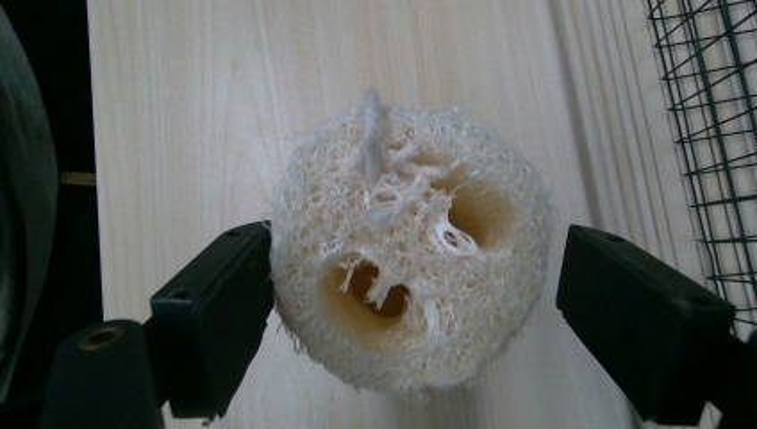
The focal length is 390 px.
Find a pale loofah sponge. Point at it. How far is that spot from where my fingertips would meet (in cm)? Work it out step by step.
Where the fingertips would meet: at (408, 236), depth: about 11.2 cm
Pale loofah sponge: at (411, 227), depth: about 7.9 cm
Ahead = object depth - fingertip depth = 7.9 - 11.2 = -3.3 cm
Right of the fingertips: about -0.2 cm
Down from the fingertips: about -0.4 cm
Total distance = sqrt(ahead^2 + right^2 + down^2) = sqrt((-3.3)^2 + (-0.2)^2 + (-0.4)^2) = 3.3 cm
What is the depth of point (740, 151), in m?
0.151
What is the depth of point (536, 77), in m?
0.161
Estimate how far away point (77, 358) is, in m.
0.056
